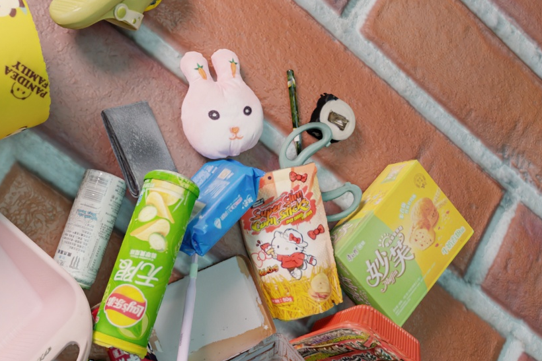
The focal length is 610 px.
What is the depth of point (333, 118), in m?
0.903
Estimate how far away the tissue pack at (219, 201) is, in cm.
81.0
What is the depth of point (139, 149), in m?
0.787
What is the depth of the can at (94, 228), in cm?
76.8
